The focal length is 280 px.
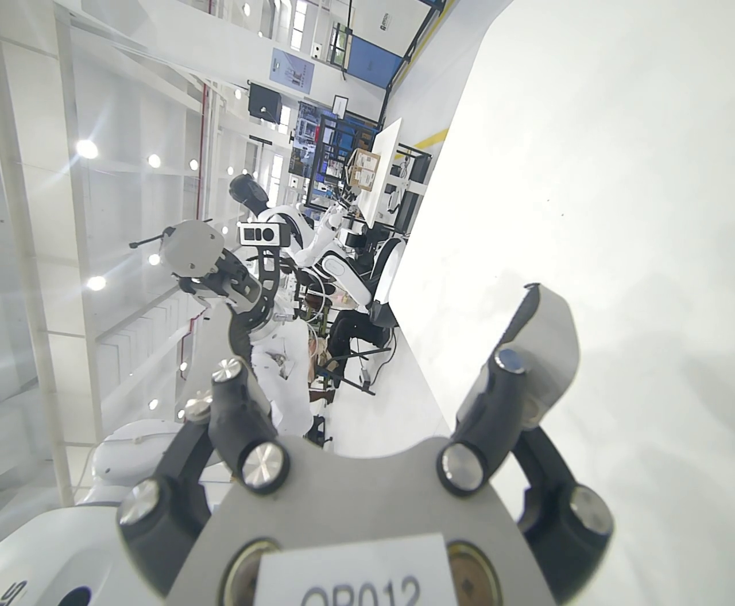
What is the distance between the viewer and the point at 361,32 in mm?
3487

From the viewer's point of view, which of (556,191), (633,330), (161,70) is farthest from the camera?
(161,70)

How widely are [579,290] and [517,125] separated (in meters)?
0.24

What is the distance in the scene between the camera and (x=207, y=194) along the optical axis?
5484mm

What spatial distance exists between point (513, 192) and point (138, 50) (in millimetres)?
6026

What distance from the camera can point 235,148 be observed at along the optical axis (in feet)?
17.58

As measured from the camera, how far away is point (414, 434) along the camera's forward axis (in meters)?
1.84

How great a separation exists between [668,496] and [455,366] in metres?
0.21

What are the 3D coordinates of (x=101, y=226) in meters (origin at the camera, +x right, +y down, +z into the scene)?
(-3.817, -0.902, 3.620)

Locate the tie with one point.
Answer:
[147,240]

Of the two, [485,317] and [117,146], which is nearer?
[485,317]

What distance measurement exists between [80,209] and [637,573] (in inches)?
189.75

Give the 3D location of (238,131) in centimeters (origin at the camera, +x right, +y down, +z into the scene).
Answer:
(-267.7, -323.3, 522.9)

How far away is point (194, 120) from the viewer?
504.5 cm

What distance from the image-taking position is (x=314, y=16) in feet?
14.70

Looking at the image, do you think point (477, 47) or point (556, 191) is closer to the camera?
point (556, 191)

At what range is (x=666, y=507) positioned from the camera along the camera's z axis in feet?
0.46

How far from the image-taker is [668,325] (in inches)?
6.20
